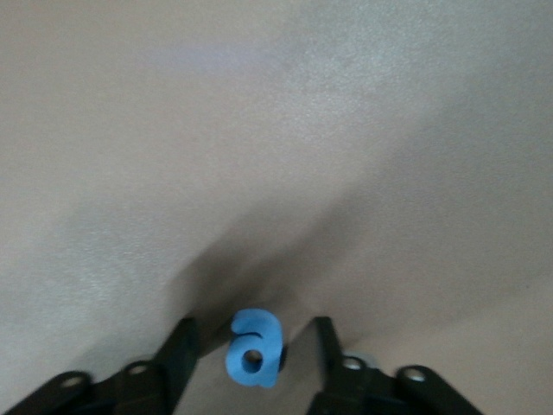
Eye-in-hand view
Q1. How far away from the viewer does pixel [326, 198] sit (meters)? Digits only.
A1. 0.145

Q2. Work out how far pixel [326, 198] is from pixel [403, 65]. In meters, please. Digits only.
A2. 0.064

Q3. how far away is pixel [538, 347] from the camera in this shot
In meters, please. Digits only.
A3. 0.156

